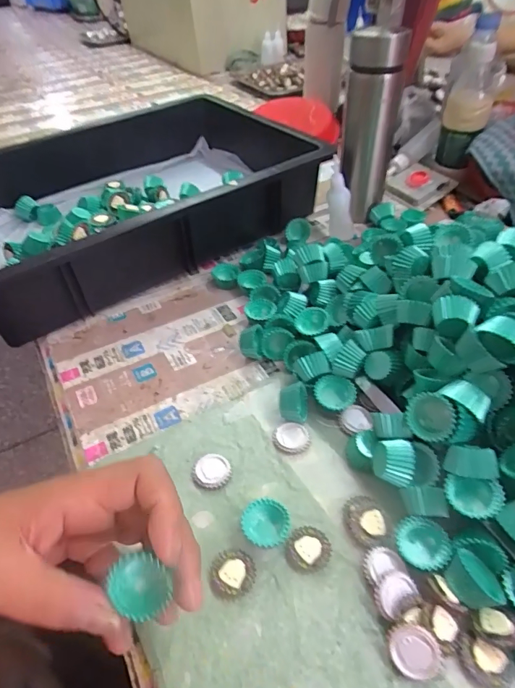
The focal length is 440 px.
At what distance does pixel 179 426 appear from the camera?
365mm

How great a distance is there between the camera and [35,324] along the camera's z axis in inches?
17.08

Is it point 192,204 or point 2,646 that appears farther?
point 192,204

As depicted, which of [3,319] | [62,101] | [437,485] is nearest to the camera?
[437,485]

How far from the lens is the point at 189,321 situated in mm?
465

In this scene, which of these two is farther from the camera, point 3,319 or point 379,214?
point 379,214

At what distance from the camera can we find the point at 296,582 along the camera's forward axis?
11.04 inches

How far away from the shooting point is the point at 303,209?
56.1 centimetres

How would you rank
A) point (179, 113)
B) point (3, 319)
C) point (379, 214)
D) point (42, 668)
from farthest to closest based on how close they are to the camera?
1. point (179, 113)
2. point (379, 214)
3. point (3, 319)
4. point (42, 668)

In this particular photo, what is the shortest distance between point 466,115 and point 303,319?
15.69 inches

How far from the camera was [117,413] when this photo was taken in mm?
382

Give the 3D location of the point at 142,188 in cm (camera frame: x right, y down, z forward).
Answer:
(-16.4, -22.2, 62.5)

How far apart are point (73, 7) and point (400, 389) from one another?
275.2 centimetres

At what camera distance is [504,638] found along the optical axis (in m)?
0.243

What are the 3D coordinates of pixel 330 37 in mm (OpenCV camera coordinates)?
(131, -552, 786)

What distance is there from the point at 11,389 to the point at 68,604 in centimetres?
145.3

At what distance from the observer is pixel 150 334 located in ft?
1.486

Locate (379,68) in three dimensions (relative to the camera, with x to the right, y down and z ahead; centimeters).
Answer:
(13.3, -30.0, 47.6)

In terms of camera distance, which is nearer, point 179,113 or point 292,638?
point 292,638

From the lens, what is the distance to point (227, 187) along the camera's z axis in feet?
1.517

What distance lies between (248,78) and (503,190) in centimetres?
86.2

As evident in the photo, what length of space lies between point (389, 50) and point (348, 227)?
192 millimetres

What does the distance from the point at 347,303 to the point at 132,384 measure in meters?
0.215
